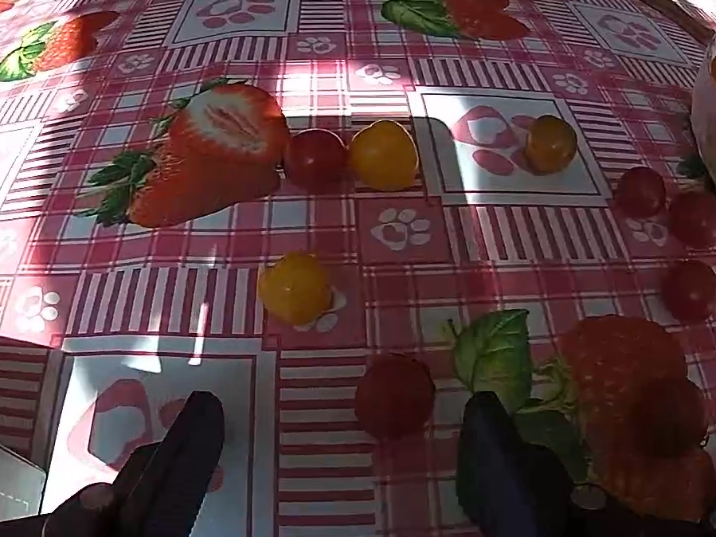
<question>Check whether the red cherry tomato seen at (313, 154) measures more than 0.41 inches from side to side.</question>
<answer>yes</answer>
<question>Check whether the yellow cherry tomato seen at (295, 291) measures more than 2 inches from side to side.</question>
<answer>no</answer>
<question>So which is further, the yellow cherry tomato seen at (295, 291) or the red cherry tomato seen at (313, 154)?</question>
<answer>red cherry tomato</answer>
